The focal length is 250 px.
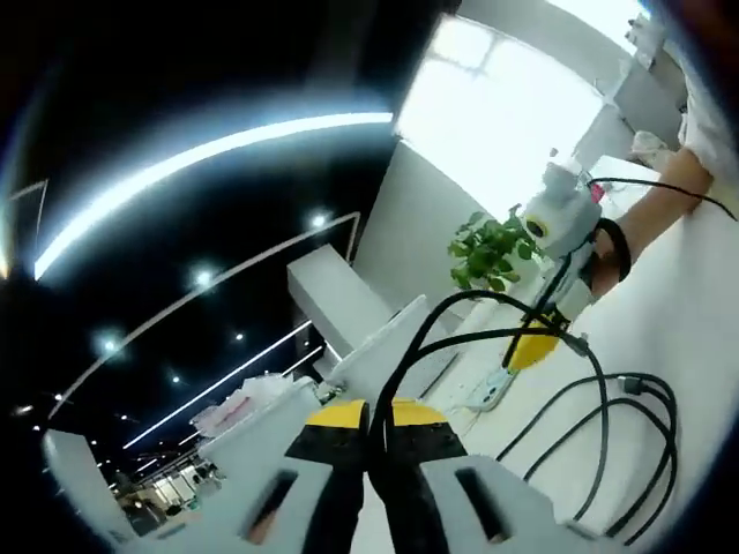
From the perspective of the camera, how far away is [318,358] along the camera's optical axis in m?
5.245

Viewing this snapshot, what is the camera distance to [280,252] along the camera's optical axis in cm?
332.3

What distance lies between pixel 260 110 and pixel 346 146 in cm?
119.4

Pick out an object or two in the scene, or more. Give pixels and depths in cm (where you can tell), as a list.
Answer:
- potted plant [491, 247]: 78.9 cm
- power strip [491, 390]: 33.4 cm
- black data cable [402, 373]
- white desk [699, 334]

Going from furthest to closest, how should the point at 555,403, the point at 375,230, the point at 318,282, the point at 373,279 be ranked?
the point at 373,279 → the point at 375,230 → the point at 318,282 → the point at 555,403

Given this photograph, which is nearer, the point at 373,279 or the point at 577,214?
the point at 577,214

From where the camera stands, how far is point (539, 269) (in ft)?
2.365

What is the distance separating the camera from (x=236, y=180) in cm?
196.1

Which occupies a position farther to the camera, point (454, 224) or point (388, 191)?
point (388, 191)

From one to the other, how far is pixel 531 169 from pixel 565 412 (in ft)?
7.835

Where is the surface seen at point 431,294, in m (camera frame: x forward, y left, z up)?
(3.701, -0.820, -0.209)

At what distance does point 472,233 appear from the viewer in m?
0.902

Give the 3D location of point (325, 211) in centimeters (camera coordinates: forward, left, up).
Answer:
(324.5, 73.8, 96.7)

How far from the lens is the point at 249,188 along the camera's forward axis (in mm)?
2154

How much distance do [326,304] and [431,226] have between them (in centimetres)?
169.3

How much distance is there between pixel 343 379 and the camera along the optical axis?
0.677 meters

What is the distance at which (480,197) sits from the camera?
2387 mm

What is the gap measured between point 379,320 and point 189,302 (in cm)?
264.6
